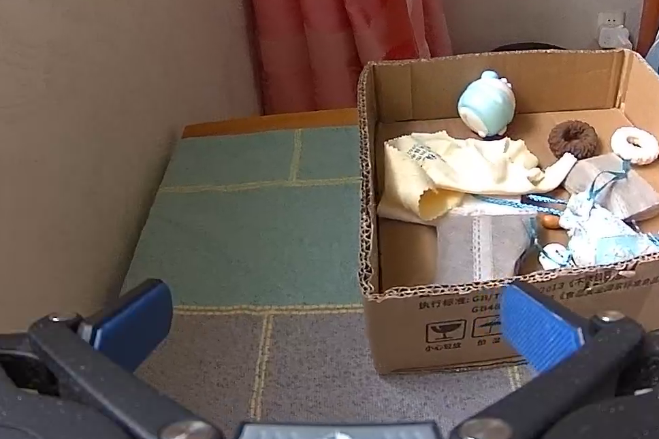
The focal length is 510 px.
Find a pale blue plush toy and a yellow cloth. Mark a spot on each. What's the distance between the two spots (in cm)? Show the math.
Pale blue plush toy: pixel (486, 111), depth ≈ 40.6 cm
Yellow cloth: pixel (455, 171), depth ≈ 36.4 cm
Difference across the image ≈ 6.1 cm
Depth difference = 40.6 − 36.4 = 4.2 cm
Straight-line distance = √(difference across the image² + depth difference²) = √(6.1² + 4.2²) = 7.4 cm
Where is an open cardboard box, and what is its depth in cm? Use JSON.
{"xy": [632, 299], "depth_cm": 23.8}
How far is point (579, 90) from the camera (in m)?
0.441
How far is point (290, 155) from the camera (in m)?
0.461
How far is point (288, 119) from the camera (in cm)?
51.1
